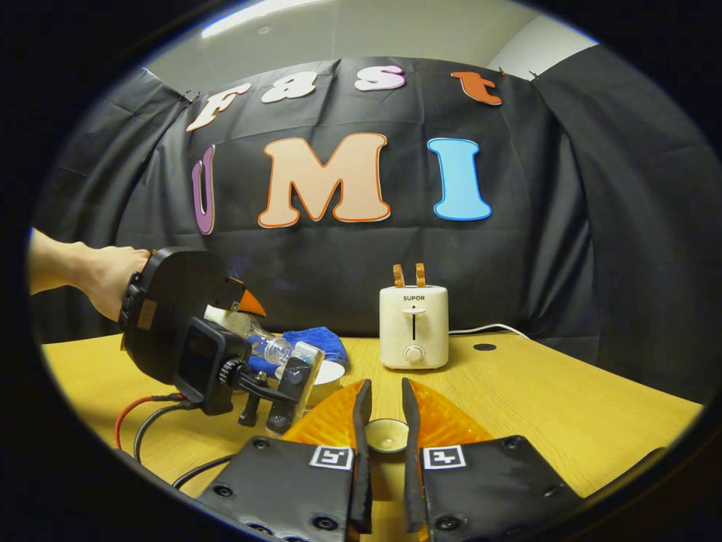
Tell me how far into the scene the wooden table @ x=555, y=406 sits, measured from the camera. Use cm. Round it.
around 17 centimetres
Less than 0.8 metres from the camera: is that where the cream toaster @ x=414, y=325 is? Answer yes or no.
yes
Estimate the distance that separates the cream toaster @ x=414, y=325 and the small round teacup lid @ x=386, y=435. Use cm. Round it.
around 31 centimetres
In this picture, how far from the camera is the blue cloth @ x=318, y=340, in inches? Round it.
around 19 inches
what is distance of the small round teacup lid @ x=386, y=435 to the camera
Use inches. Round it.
around 4 inches
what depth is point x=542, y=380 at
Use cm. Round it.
around 25 centimetres
